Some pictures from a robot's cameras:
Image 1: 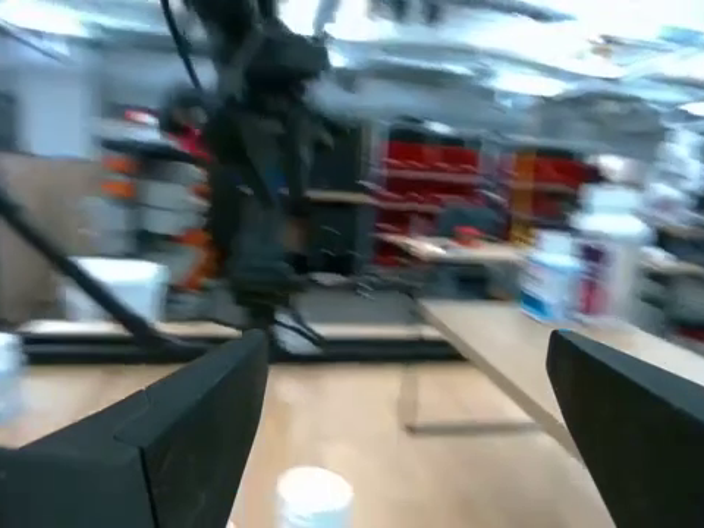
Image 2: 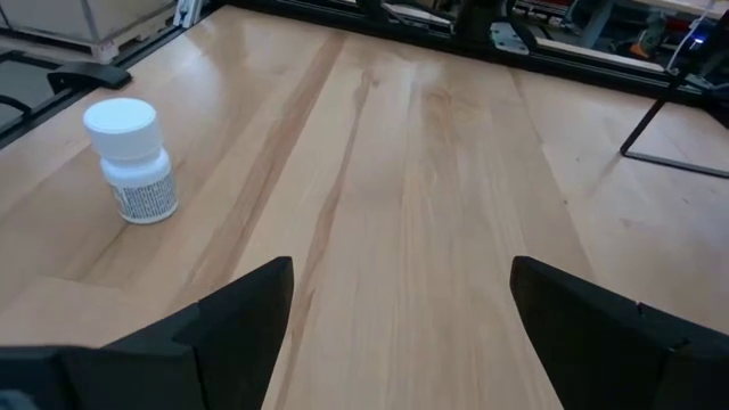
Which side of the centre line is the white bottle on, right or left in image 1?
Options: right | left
right
